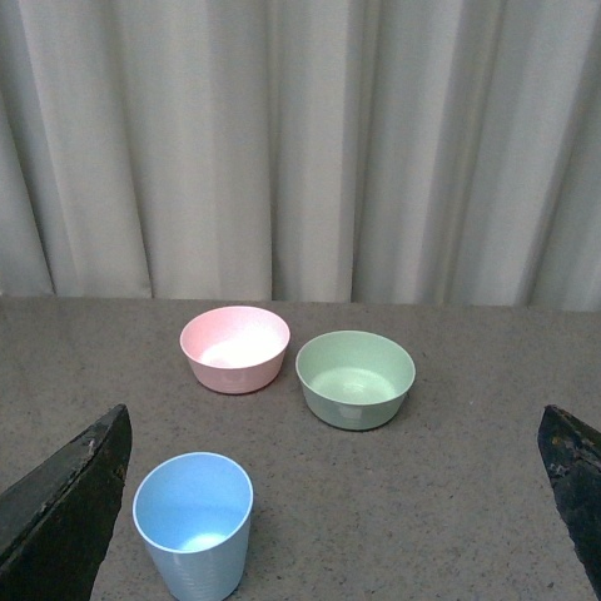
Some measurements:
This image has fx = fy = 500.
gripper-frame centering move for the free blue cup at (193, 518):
left by 7.7 centimetres, down by 25.8 centimetres
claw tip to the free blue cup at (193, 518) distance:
31.8 centimetres
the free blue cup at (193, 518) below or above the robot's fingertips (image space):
below
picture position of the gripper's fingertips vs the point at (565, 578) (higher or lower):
higher
